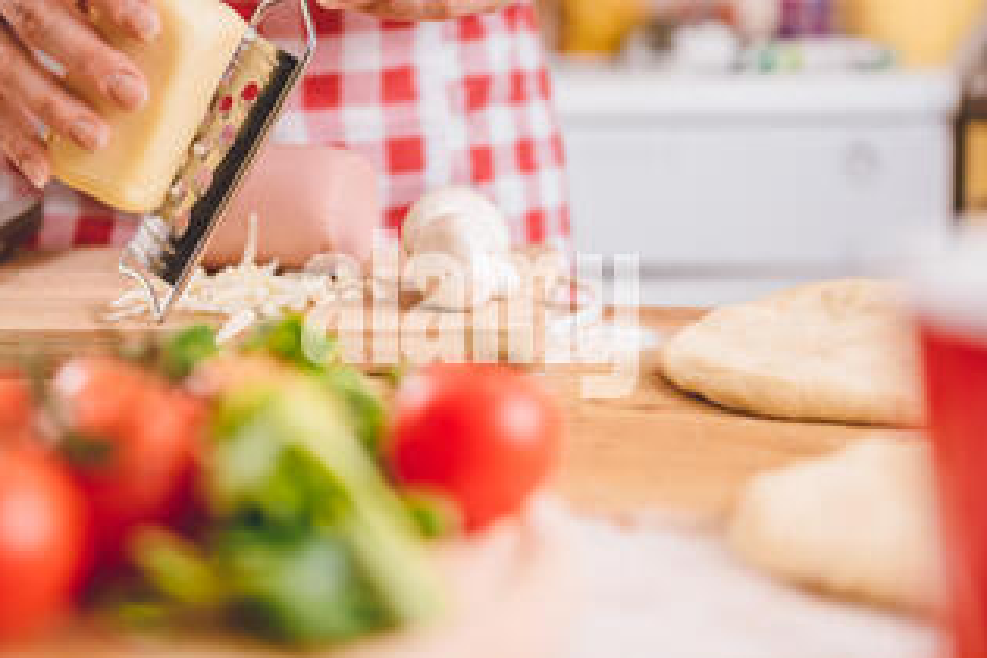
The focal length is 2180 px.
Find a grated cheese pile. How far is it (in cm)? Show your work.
Location: (252, 292)
Opposite edges: (111, 311), (361, 280)
Apparent size = √((361 - 111)² + (311 - 280)²) = 252 px
Actual size ≈ 11.1 cm
Distance = focal length × actual size / apparent size = 2180 × 11.1 / 252 = 96.0 cm
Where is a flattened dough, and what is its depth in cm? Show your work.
Location: (806, 355)
Opposite edges: (662, 355), (916, 358)
Apparent size = √((916 - 662)² + (358 - 355)²) = 254 px
Actual size ≈ 9.4 cm
Distance = focal length × actual size / apparent size = 2180 × 9.4 / 254 = 80.7 cm
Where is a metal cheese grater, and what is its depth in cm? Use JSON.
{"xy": [230, 136], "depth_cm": 86.8}
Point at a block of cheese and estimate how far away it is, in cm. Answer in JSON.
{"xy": [167, 104], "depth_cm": 85.0}
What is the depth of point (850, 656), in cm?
58.8
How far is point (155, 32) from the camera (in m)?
0.837
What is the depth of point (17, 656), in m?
0.562
